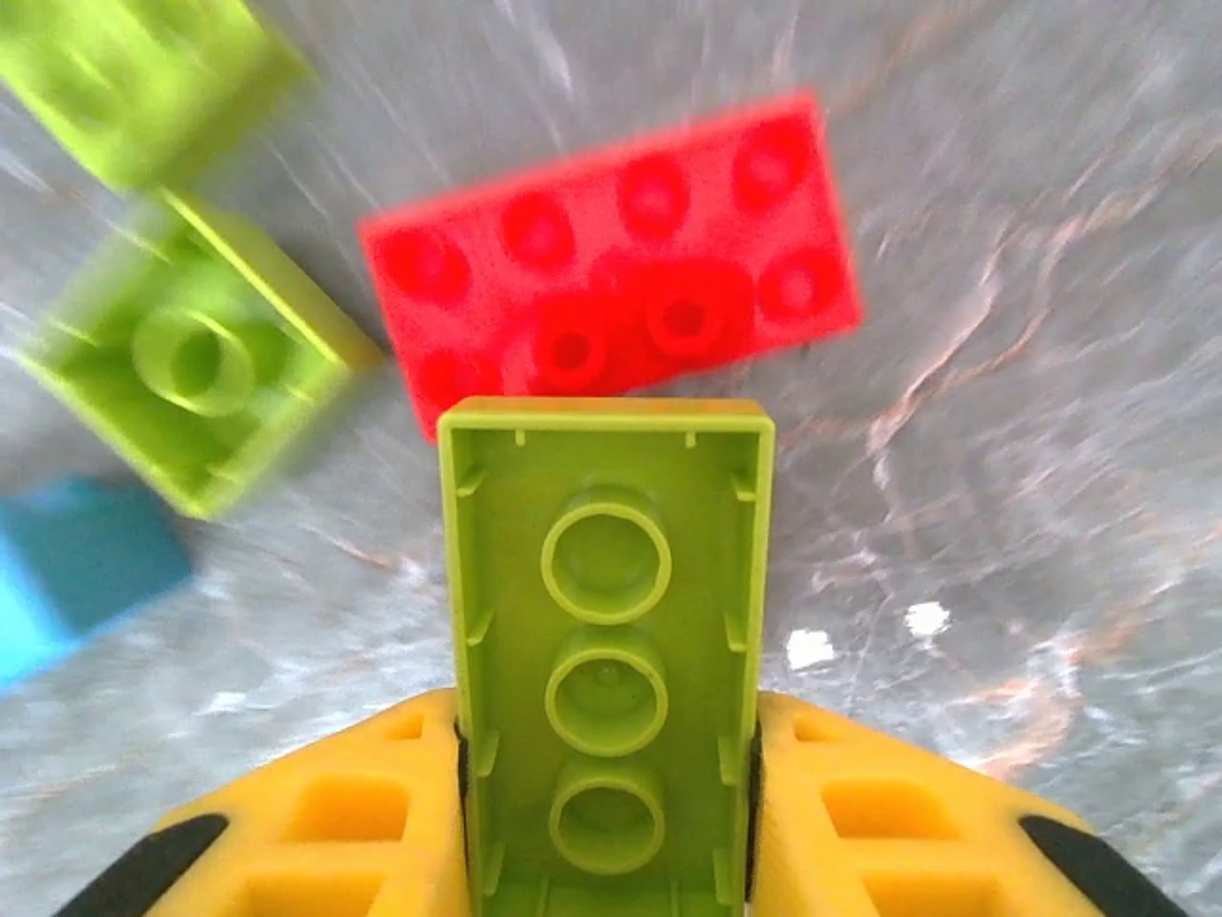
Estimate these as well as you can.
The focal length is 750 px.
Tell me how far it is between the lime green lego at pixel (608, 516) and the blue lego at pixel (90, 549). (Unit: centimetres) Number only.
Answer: 8
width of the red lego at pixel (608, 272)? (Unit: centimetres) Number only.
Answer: 3
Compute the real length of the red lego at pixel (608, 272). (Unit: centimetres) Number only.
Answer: 6
